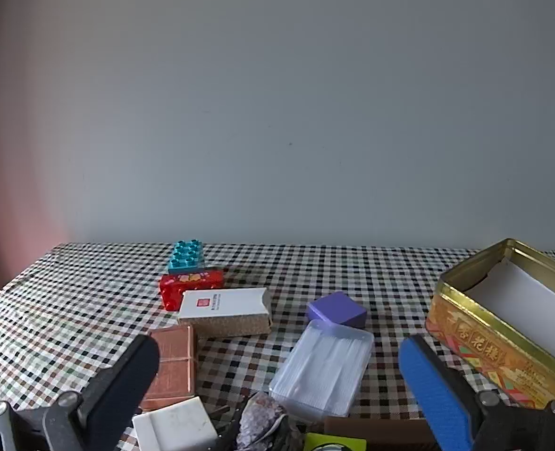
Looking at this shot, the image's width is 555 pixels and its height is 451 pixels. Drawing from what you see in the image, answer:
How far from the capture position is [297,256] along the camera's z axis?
0.450 meters

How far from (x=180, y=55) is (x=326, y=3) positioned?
239mm

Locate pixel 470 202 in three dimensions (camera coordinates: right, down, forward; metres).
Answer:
(0.326, -0.046, 0.424)

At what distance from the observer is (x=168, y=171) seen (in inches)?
18.77

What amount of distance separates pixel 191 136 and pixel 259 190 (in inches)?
5.63

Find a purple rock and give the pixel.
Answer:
(252,446)

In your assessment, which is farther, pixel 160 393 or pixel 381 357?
pixel 381 357

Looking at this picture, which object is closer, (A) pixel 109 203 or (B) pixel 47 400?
(B) pixel 47 400

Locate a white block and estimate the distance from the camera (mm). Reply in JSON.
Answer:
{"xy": [172, 437], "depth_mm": 150}

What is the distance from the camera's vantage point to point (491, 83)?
13.52 inches

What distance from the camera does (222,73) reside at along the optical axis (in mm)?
406

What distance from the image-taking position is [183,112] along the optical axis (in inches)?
17.19

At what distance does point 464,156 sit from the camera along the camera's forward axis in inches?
15.72

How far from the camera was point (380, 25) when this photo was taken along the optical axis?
1.135ft

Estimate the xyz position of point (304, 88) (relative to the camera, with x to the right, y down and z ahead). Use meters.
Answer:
(0.039, -0.203, 0.402)

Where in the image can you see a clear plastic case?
[323, 371]

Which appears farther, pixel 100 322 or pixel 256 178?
pixel 256 178

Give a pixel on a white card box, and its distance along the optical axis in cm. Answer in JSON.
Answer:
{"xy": [224, 310], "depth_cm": 27.9}

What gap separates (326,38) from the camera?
36.7 centimetres

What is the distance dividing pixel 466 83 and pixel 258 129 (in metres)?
0.342

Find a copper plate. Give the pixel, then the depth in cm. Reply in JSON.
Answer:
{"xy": [172, 366], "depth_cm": 22.2}

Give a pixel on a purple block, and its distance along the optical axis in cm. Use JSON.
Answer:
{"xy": [338, 310], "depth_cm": 27.9}

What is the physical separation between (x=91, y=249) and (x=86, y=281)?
0.439 feet
